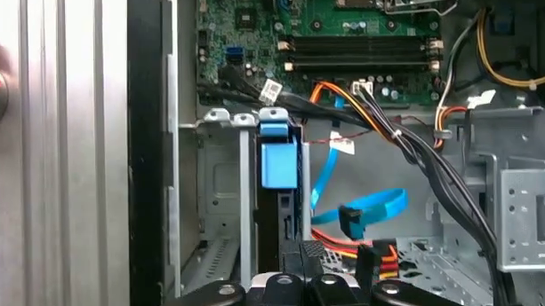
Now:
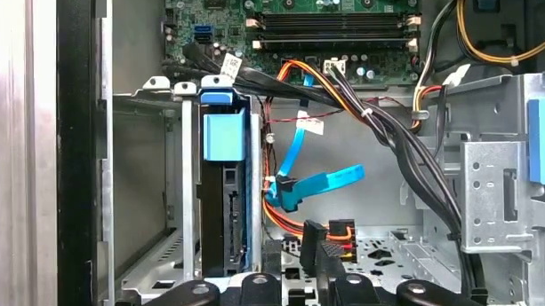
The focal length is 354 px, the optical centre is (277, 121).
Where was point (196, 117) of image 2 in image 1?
[253, 146]
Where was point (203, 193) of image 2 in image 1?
[259, 218]
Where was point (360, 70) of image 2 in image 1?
[385, 90]
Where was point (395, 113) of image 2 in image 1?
[418, 131]
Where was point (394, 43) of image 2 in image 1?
[417, 66]
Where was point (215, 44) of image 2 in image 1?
[247, 65]
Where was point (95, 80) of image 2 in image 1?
[162, 114]
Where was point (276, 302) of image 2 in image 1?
on the gripper
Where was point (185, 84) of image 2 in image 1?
[243, 116]
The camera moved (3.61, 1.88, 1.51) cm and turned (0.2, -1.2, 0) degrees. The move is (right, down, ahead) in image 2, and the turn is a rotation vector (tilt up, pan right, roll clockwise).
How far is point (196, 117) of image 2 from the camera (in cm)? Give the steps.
In image 1: (253, 146)
Lens distortion: small
With the camera's turn undone = (253, 146) rotated by (-0.2, 1.2, 0) degrees = (260, 147)
Disparity in x = 260 − 196 = 64 px
Pixels from centre = 260 − 277 = -17 px
Depth = (focal length × move right − pixels from centre × move ahead) / disparity = (354 × 3.61 − (-17) × 1.51) / 64 = (1277.94 − (-25.67)) / 64 = 1303.61 / 64 = 20.4 cm
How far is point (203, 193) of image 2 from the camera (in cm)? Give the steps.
In image 1: (259, 218)
Lens distortion: small
With the camera's turn undone = (259, 218) rotated by (-0.2, 1.2, 0) degrees = (266, 219)
Disparity in x = 266 − 203 = 63 px
Pixels from centre = 266 − 277 = -11 px
Depth = (focal length × move right − pixels from centre × move ahead) / disparity = (354 × 3.61 − (-11) × 1.51) / 63 = (1277.94 − (-16.61)) / 63 = 1294.55 / 63 = 20.5 cm
